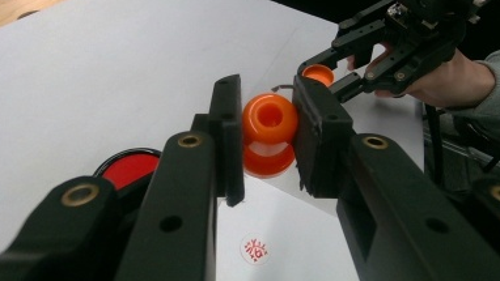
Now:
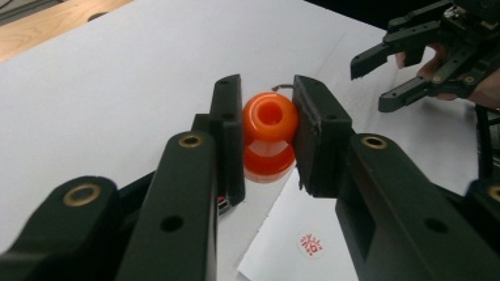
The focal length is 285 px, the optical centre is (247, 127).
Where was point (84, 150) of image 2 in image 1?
[1, 165]
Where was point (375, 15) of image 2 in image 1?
[329, 9]
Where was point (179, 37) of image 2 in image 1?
[121, 35]
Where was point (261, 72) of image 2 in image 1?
[208, 70]
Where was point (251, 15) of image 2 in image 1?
[201, 11]
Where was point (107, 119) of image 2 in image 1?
[32, 128]
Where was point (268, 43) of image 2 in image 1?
[218, 40]
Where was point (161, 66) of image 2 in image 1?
[98, 67]
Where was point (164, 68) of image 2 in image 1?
[101, 70]
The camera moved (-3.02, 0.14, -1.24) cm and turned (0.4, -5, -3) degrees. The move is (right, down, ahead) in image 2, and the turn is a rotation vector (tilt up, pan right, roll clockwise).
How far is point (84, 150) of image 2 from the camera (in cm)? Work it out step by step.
Same point in image 1: (1, 165)
Lens distortion: small
With the camera's turn undone = (1, 165) rotated by (-0.4, 5, 3) degrees = (40, 153)
Parallax in x = 40 - 84 = -44 px
Pixels from centre = 40 - 247 = -207 px
Depth = (focal length * move right - pixels from centre * move ahead) / parallax = (285 * (-3.02) - (-207) * (-1.24)) / (-44) = (-860.7 - 256.68) / (-44) = -1117.38 / (-44) = 25.4 cm
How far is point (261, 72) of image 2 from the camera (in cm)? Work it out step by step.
Same point in image 1: (208, 70)
Lens distortion: small
With the camera's turn undone = (208, 70) rotated by (-0.4, 5, 3) degrees = (236, 71)
Parallax in x = 236 - 261 = -25 px
Pixels from centre = 236 - 247 = -11 px
Depth = (focal length * move right - pixels from centre * move ahead) / parallax = (285 * (-3.02) - (-11) * (-1.24)) / (-25) = (-860.7 - 13.64) / (-25) = -874.34 / (-25) = 35.0 cm
